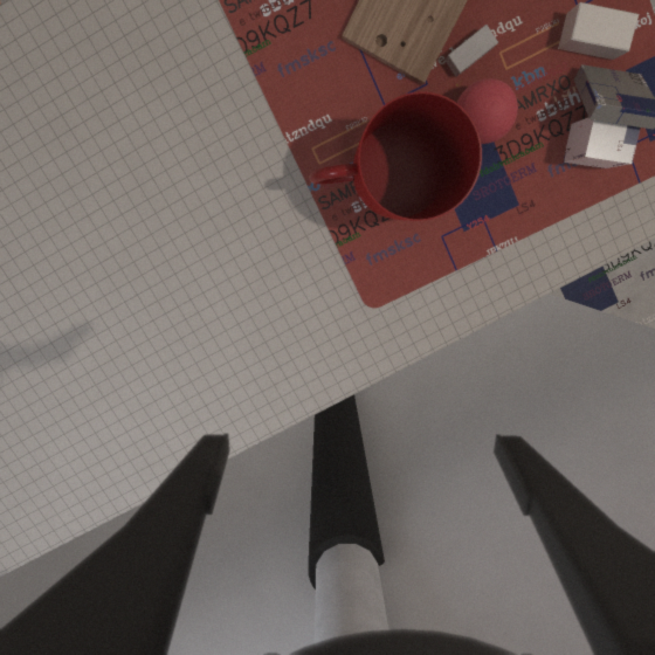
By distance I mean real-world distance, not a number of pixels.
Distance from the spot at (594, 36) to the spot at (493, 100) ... 11.9 centimetres
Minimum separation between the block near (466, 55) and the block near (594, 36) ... 6.3 centimetres
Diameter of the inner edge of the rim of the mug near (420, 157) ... 9.6 centimetres
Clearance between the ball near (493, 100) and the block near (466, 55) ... 1.7 centimetres
